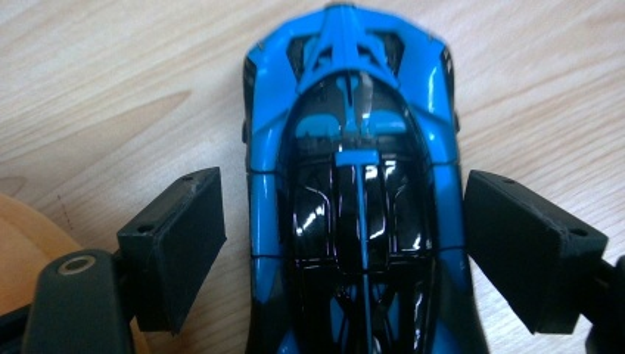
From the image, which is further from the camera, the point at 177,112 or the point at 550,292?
the point at 177,112

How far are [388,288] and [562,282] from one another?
0.04 metres

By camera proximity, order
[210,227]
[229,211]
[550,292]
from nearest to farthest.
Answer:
[550,292], [210,227], [229,211]

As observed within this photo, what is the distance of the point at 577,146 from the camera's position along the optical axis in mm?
116

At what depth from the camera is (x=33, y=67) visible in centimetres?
13.4

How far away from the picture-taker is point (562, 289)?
0.06m

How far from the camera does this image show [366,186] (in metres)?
0.08

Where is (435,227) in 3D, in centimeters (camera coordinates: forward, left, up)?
(8.2, -3.1, -1.3)

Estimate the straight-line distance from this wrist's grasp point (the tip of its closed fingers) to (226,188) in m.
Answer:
0.04

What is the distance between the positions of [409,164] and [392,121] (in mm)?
12

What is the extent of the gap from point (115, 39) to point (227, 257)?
10.4 cm

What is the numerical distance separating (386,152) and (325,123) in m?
0.02

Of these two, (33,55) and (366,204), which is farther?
(33,55)

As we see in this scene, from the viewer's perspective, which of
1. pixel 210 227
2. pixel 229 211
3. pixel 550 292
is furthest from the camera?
pixel 229 211

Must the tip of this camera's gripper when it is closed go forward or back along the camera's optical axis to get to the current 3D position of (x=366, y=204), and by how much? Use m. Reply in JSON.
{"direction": "back", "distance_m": 0.034}

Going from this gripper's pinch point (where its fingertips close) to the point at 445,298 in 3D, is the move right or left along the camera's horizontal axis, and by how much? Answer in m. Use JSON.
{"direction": "right", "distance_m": 0.023}

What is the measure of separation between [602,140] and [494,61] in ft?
0.16

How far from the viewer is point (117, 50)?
13.3 centimetres

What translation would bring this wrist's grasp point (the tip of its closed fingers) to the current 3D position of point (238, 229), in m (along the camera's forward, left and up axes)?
(0.004, 0.037, -0.012)

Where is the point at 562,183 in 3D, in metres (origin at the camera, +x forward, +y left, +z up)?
(0.114, -0.090, -0.002)

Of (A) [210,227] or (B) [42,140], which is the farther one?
(B) [42,140]

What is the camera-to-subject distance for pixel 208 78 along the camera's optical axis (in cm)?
12.8

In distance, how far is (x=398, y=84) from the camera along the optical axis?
88 millimetres

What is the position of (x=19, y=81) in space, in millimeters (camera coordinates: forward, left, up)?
(133, 123, 40)

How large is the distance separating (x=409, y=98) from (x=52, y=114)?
13.9 cm

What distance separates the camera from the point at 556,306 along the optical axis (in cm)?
6.4

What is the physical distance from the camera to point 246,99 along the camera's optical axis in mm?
91
